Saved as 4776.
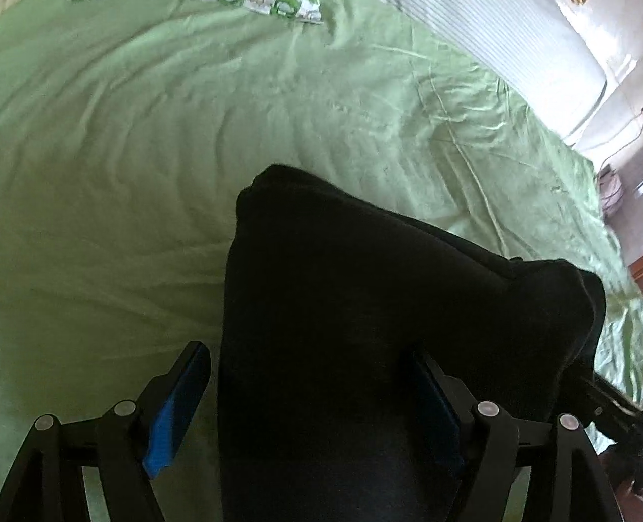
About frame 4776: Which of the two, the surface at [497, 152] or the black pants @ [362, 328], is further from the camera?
the surface at [497, 152]
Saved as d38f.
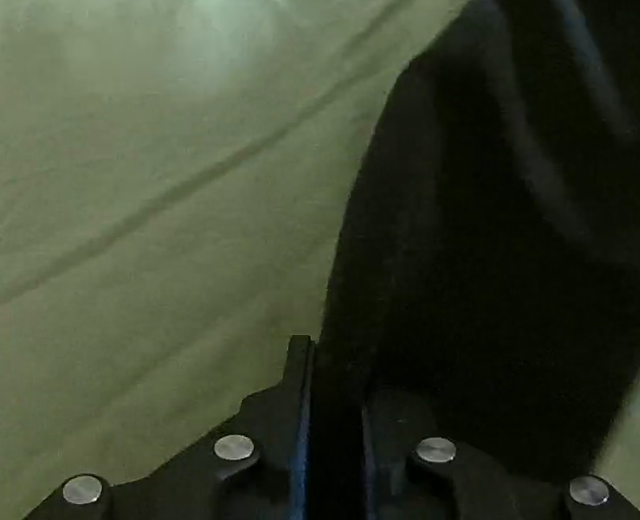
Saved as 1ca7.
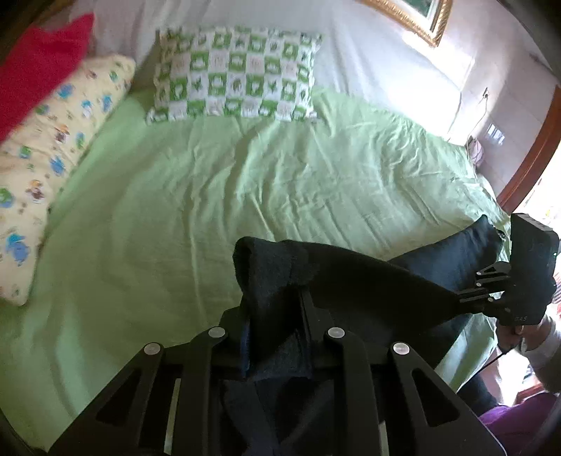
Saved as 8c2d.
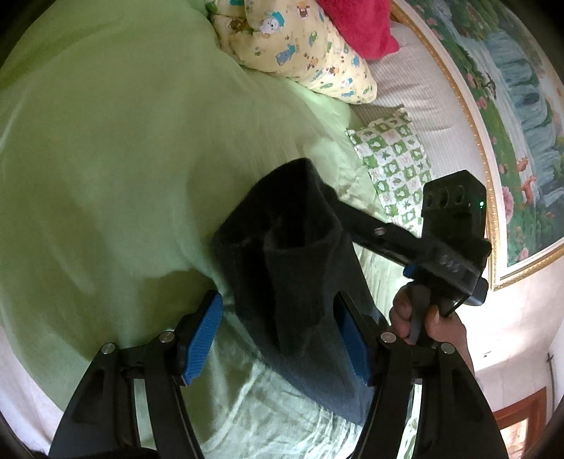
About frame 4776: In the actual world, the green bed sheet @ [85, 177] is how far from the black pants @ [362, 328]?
165 millimeters
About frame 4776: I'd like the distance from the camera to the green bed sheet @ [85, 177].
133 millimeters
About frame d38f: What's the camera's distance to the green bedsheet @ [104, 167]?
158 millimeters
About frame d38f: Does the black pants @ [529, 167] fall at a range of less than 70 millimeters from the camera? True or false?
false
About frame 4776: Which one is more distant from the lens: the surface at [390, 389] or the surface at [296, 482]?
the surface at [390, 389]
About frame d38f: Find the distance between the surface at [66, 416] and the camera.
131 millimeters
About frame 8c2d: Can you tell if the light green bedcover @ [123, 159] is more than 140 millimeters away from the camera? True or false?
false
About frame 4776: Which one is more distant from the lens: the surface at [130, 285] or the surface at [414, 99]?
the surface at [414, 99]
